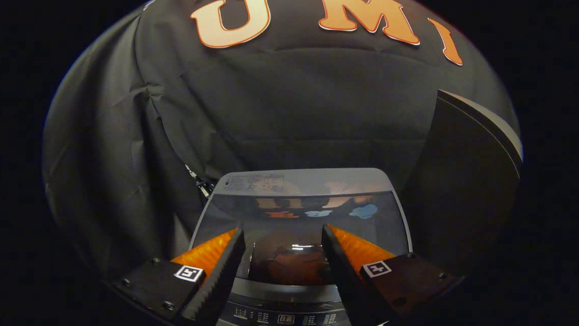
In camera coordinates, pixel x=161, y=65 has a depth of 0.39 m.
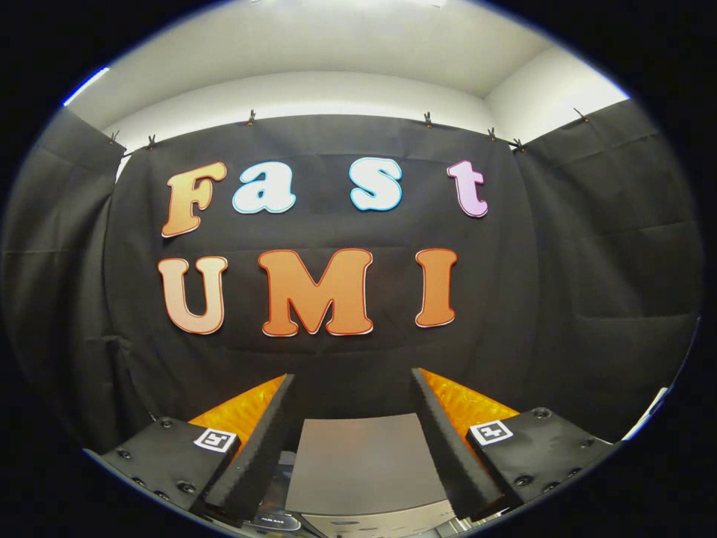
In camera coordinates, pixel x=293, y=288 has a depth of 0.79 m.
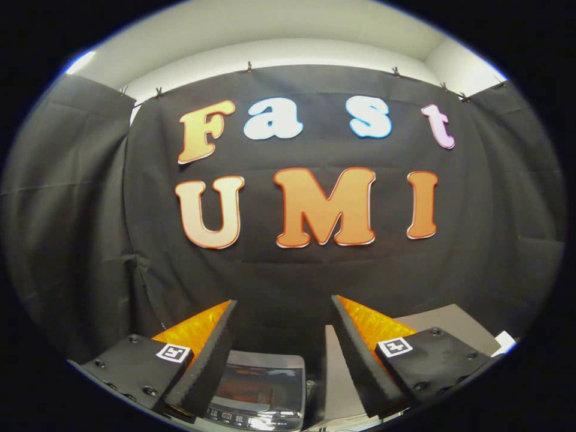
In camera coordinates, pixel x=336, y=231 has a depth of 0.72 m.
